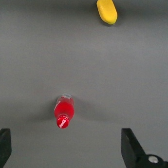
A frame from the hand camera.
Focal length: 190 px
The gap from the gripper tips to the bottle near (64, 111) is around 29.9 cm.
